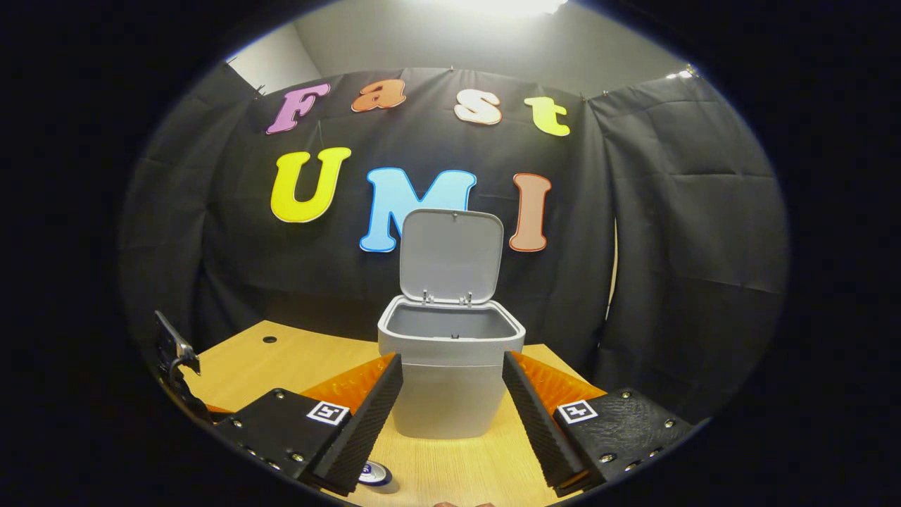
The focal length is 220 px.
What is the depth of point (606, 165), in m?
0.67
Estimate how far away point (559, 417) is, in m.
0.06
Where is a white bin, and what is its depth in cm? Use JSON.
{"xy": [448, 329], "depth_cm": 45.1}
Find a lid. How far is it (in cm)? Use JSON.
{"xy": [452, 240], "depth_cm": 41.6}
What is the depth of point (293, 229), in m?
0.62
